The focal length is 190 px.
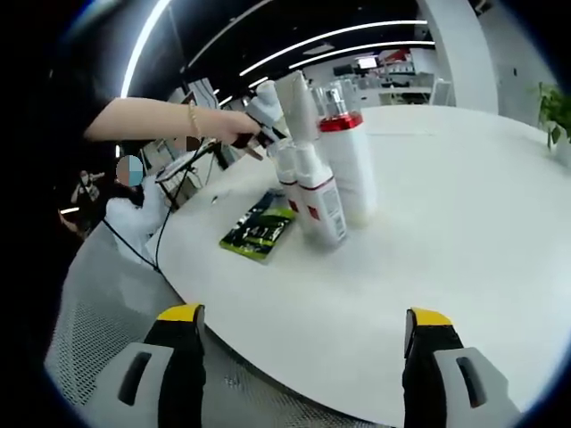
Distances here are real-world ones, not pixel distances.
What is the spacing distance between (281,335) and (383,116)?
828 millimetres

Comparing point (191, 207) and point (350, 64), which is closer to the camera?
point (191, 207)

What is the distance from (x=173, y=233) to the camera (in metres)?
0.428

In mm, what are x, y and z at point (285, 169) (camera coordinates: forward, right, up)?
(182, -11, 53)

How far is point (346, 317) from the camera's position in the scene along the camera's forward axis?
0.480 ft

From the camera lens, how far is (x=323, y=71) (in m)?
4.180

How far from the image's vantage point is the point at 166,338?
61 millimetres

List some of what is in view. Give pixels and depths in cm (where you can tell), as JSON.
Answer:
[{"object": "mesh chair", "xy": [117, 293]}, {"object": "small red-labelled bottle", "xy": [322, 206], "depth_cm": 17.4}, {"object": "red collar", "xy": [342, 122], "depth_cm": 15.1}, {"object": "white tube", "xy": [298, 111], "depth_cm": 17.0}, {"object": "green sachet", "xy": [260, 234], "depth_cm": 27.5}]

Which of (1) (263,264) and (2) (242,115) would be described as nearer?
(1) (263,264)

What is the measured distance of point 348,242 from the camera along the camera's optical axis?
0.702 feet

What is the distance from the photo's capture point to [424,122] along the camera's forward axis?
466 millimetres

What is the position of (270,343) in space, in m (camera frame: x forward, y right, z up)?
(0.148, -0.024, -0.112)

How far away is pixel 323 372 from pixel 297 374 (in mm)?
22

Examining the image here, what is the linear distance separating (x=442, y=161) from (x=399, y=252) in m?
0.244

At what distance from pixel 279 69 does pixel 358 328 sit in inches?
242.25

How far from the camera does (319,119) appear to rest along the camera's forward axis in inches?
6.52

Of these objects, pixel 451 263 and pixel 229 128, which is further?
pixel 229 128

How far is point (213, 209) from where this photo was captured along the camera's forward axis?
0.435 metres
